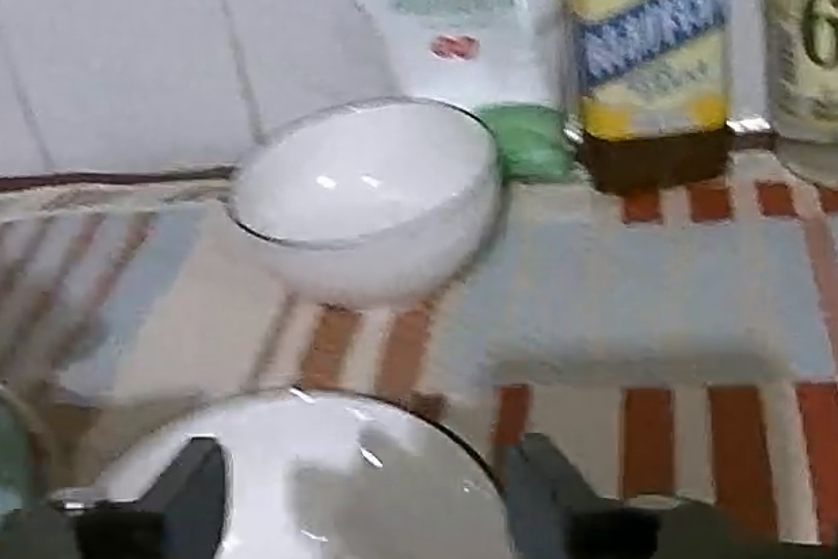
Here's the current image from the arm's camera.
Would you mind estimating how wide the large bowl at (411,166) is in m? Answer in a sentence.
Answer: Side to side, the width of the large bowl at (411,166) is about 0.120 m.
